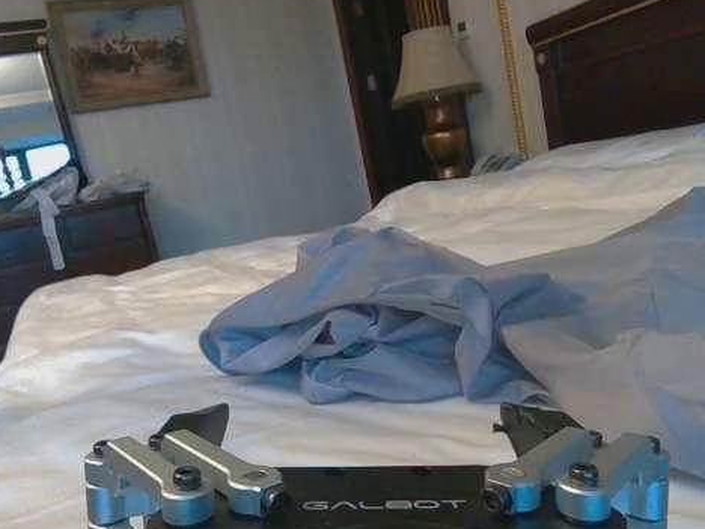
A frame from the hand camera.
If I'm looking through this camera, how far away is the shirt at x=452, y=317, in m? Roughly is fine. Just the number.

0.42

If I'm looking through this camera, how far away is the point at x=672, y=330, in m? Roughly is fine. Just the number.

0.44

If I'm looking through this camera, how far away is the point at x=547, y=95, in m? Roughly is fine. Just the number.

2.50

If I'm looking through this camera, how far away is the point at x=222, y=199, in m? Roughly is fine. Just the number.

3.76

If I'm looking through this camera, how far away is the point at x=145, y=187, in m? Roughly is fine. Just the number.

3.09

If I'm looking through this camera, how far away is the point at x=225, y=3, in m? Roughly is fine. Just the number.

3.70

